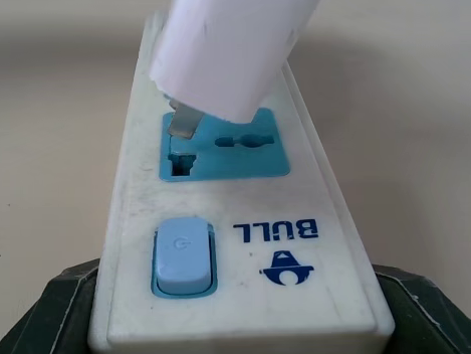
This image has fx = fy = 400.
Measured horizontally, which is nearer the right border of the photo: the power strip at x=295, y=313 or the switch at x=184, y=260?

the power strip

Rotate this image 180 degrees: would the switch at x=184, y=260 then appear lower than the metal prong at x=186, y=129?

no

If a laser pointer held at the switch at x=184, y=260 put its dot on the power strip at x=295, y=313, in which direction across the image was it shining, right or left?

right

